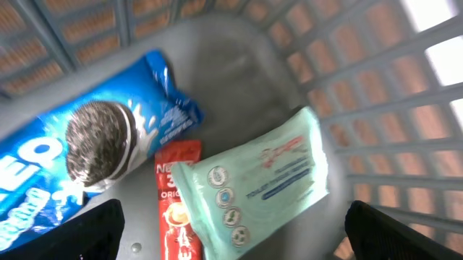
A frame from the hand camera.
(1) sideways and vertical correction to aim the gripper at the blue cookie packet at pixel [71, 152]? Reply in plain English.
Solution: Relative to where the gripper currently aims, the blue cookie packet lies 8.7 centimeters to the left and 0.6 centimeters up.
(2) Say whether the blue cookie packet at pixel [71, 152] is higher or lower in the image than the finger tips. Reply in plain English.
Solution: The blue cookie packet at pixel [71, 152] is higher in the image.
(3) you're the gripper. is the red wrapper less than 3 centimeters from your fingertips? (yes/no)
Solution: no
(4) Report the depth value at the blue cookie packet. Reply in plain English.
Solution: The distance from the camera to the blue cookie packet is 12.6 centimeters.
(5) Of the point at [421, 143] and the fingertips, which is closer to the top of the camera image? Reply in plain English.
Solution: The point at [421, 143] is nearer the top of the camera image than the fingertips.
